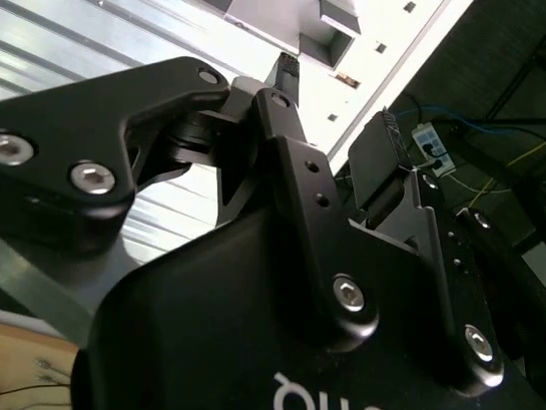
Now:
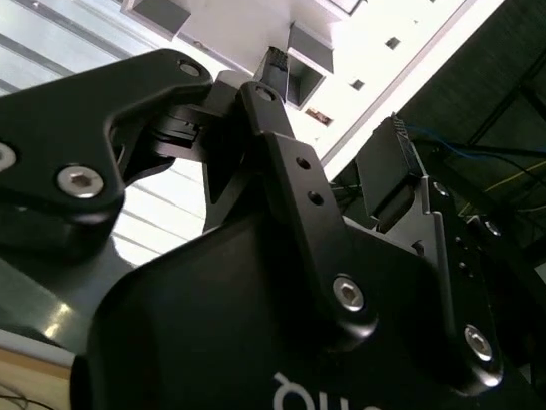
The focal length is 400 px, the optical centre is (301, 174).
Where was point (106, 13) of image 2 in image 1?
[163, 4]
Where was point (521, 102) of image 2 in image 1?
[537, 73]
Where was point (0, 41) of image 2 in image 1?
[73, 37]
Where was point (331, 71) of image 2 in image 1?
[359, 33]
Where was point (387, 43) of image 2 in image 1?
[405, 8]
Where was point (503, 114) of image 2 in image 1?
[519, 86]
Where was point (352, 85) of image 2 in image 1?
[376, 50]
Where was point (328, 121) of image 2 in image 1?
[356, 84]
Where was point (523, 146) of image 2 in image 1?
[542, 117]
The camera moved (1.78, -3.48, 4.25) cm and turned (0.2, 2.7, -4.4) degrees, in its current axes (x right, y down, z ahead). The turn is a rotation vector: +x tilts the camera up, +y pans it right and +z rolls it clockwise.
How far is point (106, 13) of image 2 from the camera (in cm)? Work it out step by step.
Same point in image 1: (163, 4)
Lens distortion: small
With the camera's turn undone = (163, 4) rotated by (-0.2, -2.7, 4.4) degrees = (156, -8)
Parallax in x = 156 - 106 = 50 px
Pixels from centre = 156 - 301 = -145 px
Depth = (focal length * move right - pixels from centre * move ahead) / parallax = (400 * 1.78 - (-145) * 4.25) / 50 = (712 - (-616.25)) / 50 = 1328.25 / 50 = 26.6 cm
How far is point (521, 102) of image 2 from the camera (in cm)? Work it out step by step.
Same point in image 1: (537, 73)
Lens distortion: small
With the camera's turn undone = (537, 73) rotated by (-0.2, -2.7, 4.4) degrees = (519, 94)
Parallax in y = 94 - 102 = -8 px, too small to triangulate
Depth ~ 120.4 cm
